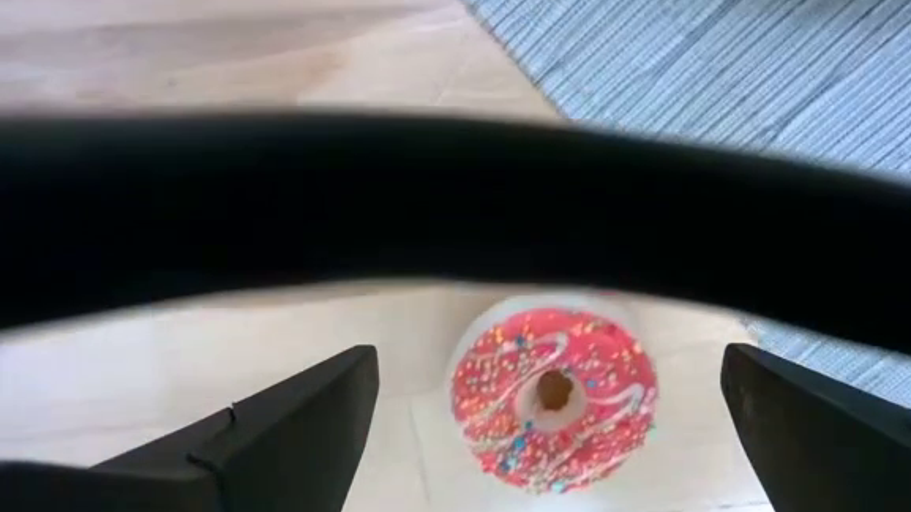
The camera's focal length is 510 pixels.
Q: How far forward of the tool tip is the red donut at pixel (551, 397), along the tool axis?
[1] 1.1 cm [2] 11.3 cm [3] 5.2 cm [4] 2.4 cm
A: 1
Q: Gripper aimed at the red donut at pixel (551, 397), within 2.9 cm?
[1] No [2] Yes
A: 2
